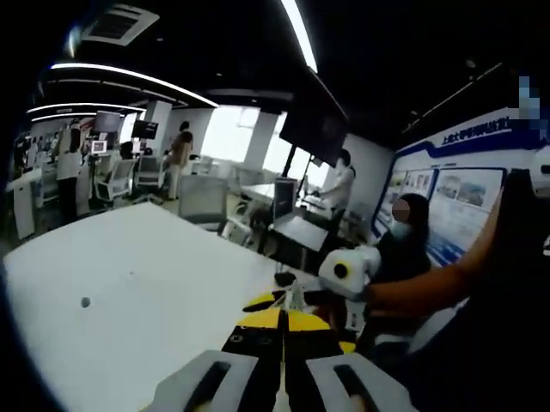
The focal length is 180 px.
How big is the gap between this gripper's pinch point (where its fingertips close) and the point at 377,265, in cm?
21.3

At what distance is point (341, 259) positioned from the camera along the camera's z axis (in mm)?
264

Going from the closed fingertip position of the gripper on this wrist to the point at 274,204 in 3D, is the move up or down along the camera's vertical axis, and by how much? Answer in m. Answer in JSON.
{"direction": "up", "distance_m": 0.136}

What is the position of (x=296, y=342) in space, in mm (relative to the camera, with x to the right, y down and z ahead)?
(5, 55, 71)

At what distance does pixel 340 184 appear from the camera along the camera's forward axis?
225.0cm

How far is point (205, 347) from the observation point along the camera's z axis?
1.054 feet

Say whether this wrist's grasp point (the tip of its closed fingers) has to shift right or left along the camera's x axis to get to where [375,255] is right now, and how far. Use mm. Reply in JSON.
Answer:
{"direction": "right", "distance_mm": 155}

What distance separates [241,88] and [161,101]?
2.93 meters

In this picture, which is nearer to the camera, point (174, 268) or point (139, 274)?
point (139, 274)

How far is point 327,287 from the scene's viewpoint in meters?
0.27

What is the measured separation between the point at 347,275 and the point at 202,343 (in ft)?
1.18

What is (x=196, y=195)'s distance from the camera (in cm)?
129.6

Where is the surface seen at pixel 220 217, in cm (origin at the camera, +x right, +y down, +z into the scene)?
(-52.0, -4.6, 141.7)

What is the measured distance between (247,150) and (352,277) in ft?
15.37

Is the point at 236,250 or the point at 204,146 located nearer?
the point at 236,250

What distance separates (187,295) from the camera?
1.467 feet

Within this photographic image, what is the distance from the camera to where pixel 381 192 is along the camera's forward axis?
3.68 meters

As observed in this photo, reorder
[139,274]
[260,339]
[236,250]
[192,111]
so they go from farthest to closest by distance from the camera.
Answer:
1. [192,111]
2. [236,250]
3. [139,274]
4. [260,339]

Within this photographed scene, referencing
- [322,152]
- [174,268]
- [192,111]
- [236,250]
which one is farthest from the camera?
[192,111]

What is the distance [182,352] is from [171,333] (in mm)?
59

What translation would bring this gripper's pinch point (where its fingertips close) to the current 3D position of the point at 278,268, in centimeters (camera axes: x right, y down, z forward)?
(-2.4, 13.8, 62.4)

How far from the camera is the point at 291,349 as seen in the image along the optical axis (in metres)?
0.07

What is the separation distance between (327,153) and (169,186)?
3.09 metres

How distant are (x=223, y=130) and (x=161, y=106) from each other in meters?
2.41

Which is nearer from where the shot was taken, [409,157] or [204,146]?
[409,157]

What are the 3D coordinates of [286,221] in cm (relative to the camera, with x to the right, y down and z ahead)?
(1.2, -0.8, 98.7)

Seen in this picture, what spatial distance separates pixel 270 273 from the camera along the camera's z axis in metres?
0.70
